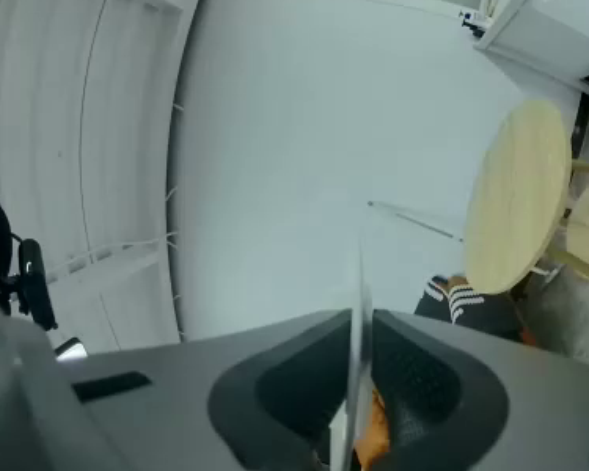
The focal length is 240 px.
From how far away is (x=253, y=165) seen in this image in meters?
1.427

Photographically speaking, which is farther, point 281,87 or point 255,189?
point 255,189

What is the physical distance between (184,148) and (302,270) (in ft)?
3.820

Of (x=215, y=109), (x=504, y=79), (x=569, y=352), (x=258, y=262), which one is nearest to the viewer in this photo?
(x=569, y=352)

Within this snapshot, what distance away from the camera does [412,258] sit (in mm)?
1201

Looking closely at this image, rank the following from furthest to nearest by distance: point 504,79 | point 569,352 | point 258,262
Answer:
point 258,262
point 504,79
point 569,352

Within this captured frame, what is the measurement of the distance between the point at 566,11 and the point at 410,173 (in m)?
0.958

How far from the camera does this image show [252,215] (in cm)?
156.0

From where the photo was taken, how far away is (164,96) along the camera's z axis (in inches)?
53.90

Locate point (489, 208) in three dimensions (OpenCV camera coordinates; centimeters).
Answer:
(54.5, -6.4, 52.0)

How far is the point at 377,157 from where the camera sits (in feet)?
3.581

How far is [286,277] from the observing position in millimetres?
1619

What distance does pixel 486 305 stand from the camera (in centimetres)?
81.6

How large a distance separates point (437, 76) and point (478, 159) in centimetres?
46.5

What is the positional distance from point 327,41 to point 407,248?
120.2 centimetres

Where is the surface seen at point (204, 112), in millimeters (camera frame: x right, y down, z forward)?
(-619, -764, 1462)

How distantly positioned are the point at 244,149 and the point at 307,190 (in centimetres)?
46.8

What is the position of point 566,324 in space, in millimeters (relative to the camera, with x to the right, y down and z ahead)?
(1137, 474, 594)

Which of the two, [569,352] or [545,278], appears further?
[545,278]

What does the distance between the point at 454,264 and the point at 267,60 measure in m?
1.568

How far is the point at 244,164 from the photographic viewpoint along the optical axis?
4.764 feet

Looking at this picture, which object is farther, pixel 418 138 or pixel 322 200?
pixel 322 200

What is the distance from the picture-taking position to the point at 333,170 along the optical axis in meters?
1.220
